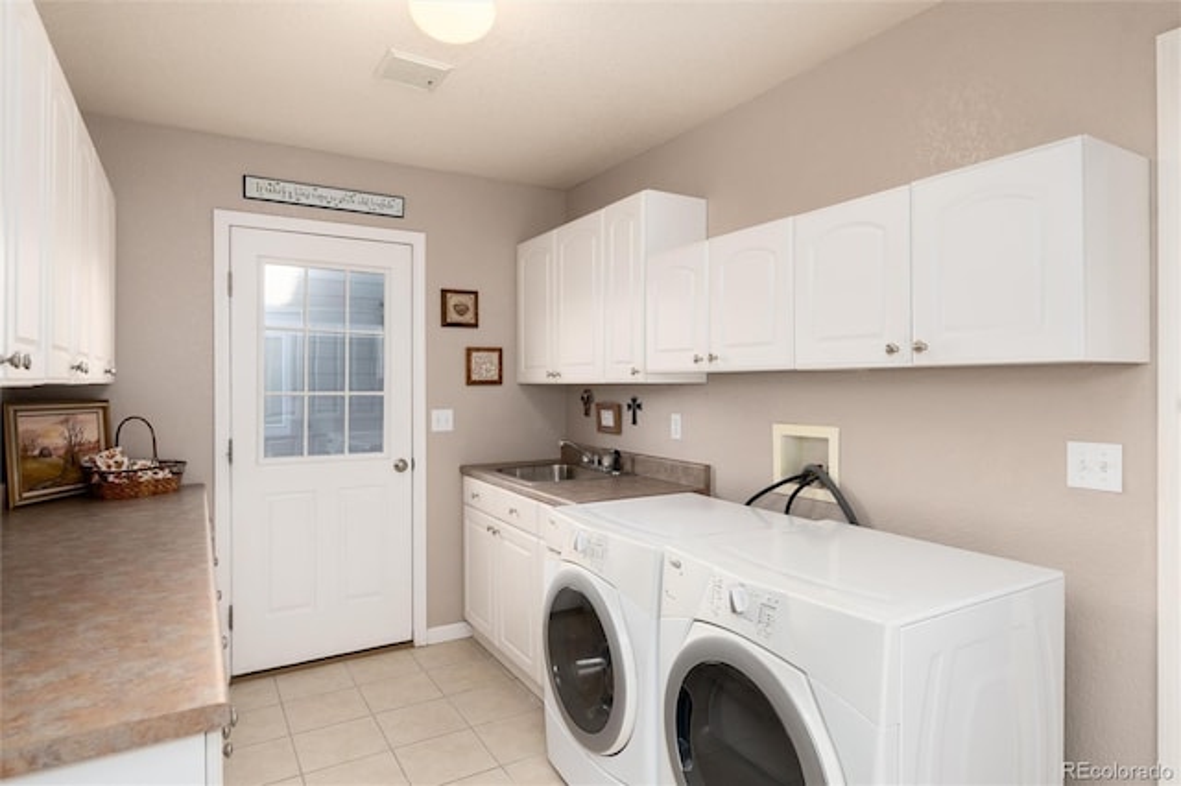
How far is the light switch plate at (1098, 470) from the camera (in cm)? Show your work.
Edges: (1066, 467), (1123, 467)
Physical size ≈ 14.3 cm
Size in the image = 1123 − 1066 = 57 px
Focal length ≈ 660 px
Distance = focal length × physical size / size in the image = 660 × 14.3 / 57 = 165.6 cm
